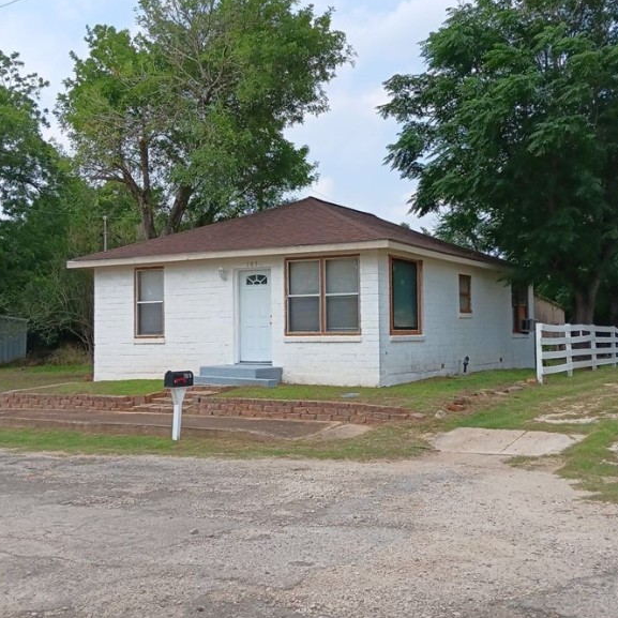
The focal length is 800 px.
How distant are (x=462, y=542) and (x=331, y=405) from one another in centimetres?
656

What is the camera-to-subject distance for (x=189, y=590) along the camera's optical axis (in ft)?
16.5

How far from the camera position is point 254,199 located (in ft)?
86.3

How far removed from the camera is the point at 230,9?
22900 mm

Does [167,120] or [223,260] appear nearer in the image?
[223,260]

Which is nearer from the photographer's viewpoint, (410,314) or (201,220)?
(410,314)

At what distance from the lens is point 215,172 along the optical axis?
887 inches

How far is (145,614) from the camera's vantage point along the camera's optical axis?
4.66 m

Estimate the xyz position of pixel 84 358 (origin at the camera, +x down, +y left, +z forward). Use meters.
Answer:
(1.90, 8.70, 31.30)

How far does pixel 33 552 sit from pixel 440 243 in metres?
15.3

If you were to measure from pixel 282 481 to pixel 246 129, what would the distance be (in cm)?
1704

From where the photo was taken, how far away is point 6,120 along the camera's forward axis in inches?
1268

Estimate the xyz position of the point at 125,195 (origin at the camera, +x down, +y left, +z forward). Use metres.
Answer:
(-3.96, 6.38, 27.99)

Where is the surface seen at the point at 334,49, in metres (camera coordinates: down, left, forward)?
(-8.34, -0.83, 25.46)

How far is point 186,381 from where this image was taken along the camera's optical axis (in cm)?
1134

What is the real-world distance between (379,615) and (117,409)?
10498mm

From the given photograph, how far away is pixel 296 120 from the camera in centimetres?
2565

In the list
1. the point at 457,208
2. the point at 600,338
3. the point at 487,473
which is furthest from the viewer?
the point at 457,208

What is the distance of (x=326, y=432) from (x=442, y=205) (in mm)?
13351

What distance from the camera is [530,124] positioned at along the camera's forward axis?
1979 cm

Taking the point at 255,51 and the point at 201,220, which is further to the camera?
the point at 201,220

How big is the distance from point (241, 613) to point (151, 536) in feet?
6.49

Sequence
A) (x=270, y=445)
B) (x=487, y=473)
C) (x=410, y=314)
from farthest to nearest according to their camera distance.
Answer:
(x=410, y=314)
(x=270, y=445)
(x=487, y=473)
